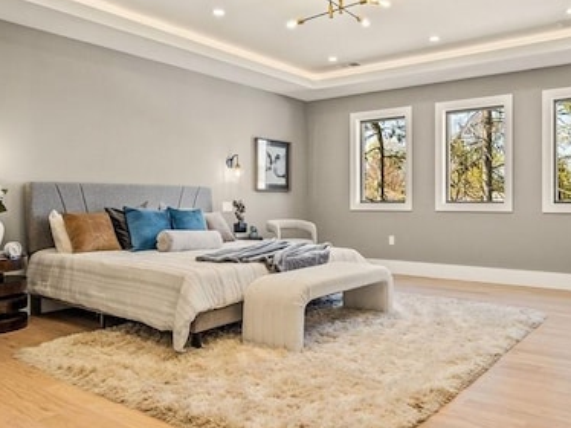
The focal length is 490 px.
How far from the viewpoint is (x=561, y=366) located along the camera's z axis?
2822 mm

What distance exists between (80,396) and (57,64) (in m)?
3.43

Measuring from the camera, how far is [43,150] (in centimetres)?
493

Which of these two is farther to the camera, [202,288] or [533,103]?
[533,103]

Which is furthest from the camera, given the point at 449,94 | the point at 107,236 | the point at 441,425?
the point at 449,94

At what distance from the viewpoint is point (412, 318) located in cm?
396

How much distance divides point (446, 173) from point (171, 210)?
350 centimetres

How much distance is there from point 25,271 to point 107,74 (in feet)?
6.89

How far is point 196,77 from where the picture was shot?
20.3 ft

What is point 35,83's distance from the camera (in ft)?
16.0

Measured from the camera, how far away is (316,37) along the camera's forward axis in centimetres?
532

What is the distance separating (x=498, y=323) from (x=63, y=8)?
14.6 ft

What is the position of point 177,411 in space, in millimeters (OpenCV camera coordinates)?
(-502, 951, 2445)

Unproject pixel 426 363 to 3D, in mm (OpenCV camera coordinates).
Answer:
(879, 926, 2926)

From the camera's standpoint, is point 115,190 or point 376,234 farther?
point 376,234

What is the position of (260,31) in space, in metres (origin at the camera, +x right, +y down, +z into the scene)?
(-0.24, -1.89, 5.21)

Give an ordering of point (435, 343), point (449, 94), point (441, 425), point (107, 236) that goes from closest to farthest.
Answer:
1. point (441, 425)
2. point (435, 343)
3. point (107, 236)
4. point (449, 94)

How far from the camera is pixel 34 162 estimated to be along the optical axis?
487cm

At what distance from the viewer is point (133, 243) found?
476cm

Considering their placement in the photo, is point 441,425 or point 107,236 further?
point 107,236

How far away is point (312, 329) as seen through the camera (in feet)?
12.4

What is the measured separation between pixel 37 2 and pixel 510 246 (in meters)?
5.31

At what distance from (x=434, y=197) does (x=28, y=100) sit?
461 cm
